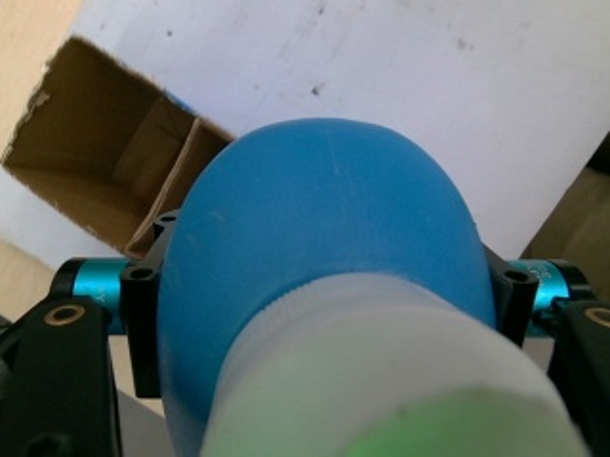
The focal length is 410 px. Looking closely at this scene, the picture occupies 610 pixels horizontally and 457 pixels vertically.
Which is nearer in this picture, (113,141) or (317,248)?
(317,248)

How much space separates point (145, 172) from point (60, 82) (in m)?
0.156

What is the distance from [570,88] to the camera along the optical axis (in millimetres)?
408

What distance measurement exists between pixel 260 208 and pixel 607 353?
0.229 ft

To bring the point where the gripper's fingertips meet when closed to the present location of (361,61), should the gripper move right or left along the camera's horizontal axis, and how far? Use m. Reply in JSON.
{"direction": "right", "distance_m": 0.052}

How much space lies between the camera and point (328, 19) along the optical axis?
1.299 feet

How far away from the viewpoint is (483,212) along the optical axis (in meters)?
0.417

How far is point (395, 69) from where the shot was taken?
1.318ft

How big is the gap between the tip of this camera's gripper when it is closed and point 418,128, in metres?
0.330

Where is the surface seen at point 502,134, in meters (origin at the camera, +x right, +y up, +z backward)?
(0.188, 0.090, -0.410)

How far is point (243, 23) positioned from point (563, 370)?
399 millimetres

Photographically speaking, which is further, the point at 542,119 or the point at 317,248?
the point at 542,119

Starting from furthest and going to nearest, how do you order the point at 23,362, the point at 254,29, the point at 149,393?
the point at 254,29 > the point at 149,393 > the point at 23,362

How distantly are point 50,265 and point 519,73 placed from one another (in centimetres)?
51.2

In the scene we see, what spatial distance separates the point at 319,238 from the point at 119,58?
40.4 cm

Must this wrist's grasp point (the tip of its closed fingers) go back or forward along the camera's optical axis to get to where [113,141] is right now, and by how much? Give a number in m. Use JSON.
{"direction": "forward", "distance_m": 0.257}

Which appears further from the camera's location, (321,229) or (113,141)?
(113,141)

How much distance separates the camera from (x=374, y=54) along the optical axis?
40.0 centimetres

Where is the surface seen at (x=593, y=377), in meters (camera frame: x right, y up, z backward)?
(0.049, -0.026, -0.074)

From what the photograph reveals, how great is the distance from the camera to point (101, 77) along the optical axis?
0.293 metres

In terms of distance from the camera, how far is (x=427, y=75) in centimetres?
40.3

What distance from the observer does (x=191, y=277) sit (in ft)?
0.284

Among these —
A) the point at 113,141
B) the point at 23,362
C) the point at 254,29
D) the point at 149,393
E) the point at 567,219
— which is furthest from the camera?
the point at 567,219

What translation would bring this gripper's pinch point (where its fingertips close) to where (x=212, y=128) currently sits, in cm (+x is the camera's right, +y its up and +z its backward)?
(-5.7, 6.6, -13.0)

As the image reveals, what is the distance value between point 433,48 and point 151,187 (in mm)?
307

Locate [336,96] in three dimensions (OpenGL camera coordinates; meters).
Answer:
(0.030, 0.128, -0.403)

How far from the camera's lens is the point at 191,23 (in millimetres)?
394
